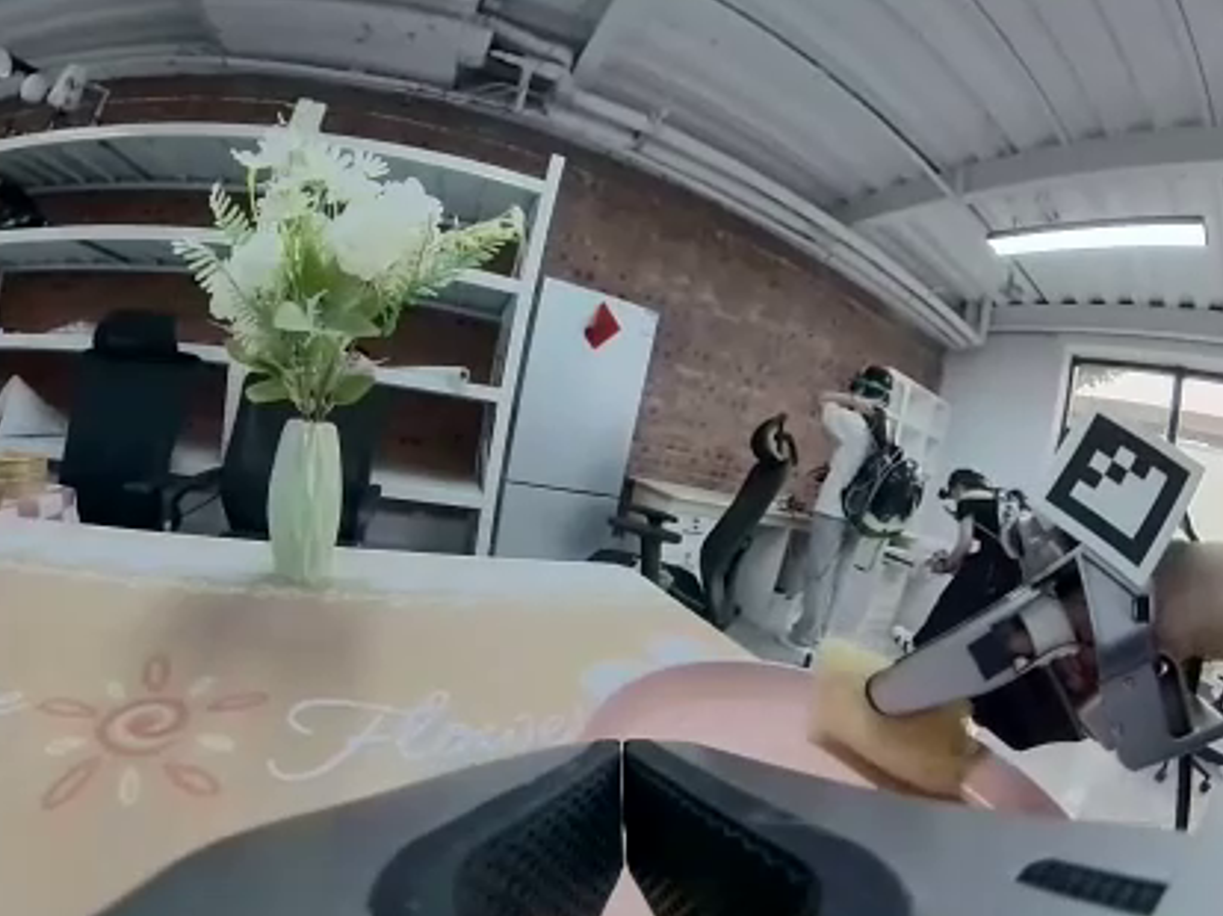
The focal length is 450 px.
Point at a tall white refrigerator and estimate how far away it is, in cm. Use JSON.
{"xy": [589, 347], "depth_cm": 175.4}
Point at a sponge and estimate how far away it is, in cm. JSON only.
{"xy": [923, 752], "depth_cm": 20.0}
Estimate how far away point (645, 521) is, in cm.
195.7
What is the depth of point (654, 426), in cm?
262.8
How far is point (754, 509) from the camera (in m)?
1.527
